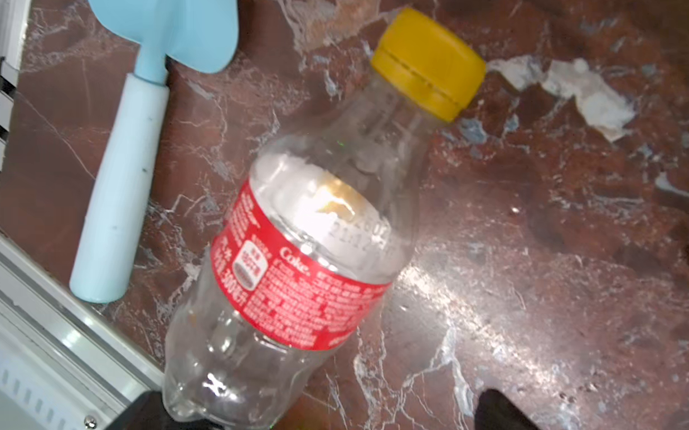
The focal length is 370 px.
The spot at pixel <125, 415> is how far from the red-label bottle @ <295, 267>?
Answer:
50 millimetres
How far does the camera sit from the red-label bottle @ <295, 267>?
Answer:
105 millimetres
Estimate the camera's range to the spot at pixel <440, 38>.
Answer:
95 millimetres
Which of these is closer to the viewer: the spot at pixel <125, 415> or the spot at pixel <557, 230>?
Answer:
the spot at pixel <125, 415>
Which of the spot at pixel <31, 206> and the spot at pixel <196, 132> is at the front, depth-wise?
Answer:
the spot at pixel <196, 132>
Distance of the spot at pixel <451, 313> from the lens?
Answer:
168 millimetres
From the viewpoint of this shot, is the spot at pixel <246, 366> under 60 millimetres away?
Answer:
no
